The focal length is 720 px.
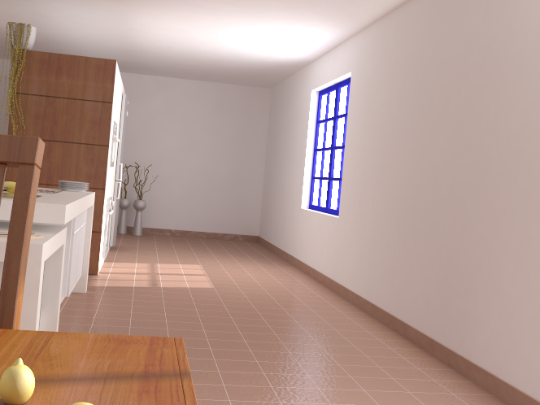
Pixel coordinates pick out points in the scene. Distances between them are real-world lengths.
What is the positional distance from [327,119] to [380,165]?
2.38 m

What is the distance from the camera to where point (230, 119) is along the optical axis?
11.6 meters

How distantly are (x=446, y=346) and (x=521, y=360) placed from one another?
2.86 feet

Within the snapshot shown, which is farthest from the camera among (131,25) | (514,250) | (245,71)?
(245,71)

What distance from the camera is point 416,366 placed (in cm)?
427

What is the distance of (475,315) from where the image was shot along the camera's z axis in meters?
4.08

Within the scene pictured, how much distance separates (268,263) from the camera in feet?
28.9

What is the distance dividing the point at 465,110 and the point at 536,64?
2.63 feet

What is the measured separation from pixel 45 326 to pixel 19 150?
9.65 ft

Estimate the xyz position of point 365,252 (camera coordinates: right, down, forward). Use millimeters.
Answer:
(811, 423, 6135)

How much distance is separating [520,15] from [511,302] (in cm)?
152

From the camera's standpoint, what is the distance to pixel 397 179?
551 cm

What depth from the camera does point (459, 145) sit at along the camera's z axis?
4.45 m

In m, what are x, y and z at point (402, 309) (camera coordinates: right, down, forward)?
(0.95, 0.77, 5.20)

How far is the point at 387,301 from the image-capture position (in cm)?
551

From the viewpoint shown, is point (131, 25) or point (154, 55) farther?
point (154, 55)

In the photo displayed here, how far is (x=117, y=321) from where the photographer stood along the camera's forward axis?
477 cm

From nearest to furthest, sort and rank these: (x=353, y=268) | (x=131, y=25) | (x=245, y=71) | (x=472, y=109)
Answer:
(x=472, y=109) < (x=353, y=268) < (x=131, y=25) < (x=245, y=71)

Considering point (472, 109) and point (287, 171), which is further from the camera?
point (287, 171)

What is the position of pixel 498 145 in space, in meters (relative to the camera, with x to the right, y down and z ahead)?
(1.26, -0.32, 3.97)

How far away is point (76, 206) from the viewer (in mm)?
4225

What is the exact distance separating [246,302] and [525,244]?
2806 mm

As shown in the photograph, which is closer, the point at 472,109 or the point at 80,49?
the point at 472,109
